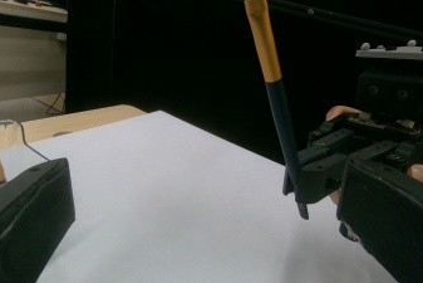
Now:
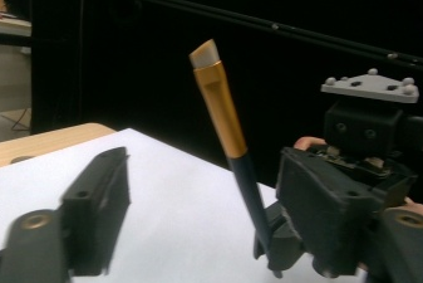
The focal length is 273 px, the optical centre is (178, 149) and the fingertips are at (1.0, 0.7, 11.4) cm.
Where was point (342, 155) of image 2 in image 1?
[373, 118]
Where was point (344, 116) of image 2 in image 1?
[377, 78]
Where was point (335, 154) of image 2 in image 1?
[367, 117]
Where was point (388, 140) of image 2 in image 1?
[420, 100]
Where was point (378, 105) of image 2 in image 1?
[412, 67]
